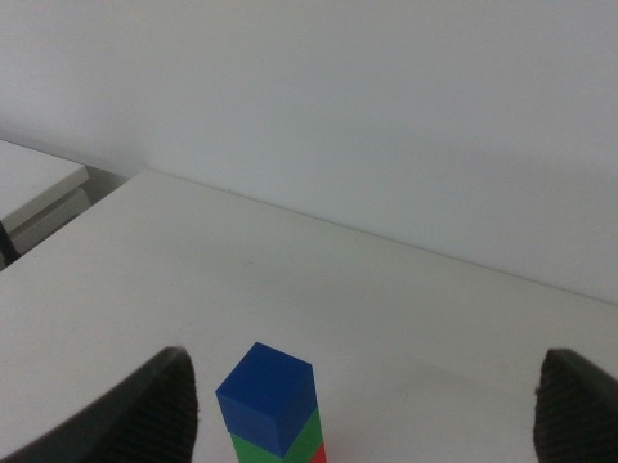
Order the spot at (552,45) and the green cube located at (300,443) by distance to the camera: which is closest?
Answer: green cube located at (300,443)
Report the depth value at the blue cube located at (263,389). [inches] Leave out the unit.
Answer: 15.4
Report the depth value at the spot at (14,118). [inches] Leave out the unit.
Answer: 42.3
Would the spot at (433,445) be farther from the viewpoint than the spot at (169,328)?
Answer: nope
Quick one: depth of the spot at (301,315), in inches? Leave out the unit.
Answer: 25.6
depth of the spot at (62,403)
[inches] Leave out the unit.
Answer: 23.3
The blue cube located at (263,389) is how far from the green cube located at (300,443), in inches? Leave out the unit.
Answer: 2.3
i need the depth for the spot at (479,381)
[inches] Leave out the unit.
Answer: 22.6
